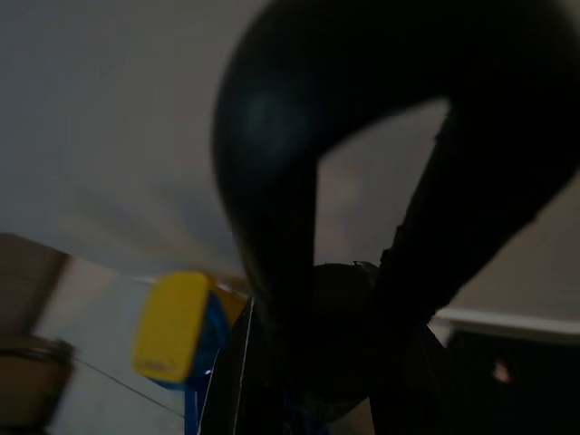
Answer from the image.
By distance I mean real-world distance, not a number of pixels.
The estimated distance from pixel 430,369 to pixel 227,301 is 29 in.
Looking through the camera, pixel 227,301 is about 30 in away.
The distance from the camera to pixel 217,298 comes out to 30 in.
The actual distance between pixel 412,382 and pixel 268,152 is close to 2 in.
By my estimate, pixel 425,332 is 3 in from the camera.
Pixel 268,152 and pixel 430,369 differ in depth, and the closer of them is pixel 268,152.
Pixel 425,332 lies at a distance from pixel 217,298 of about 28 in.
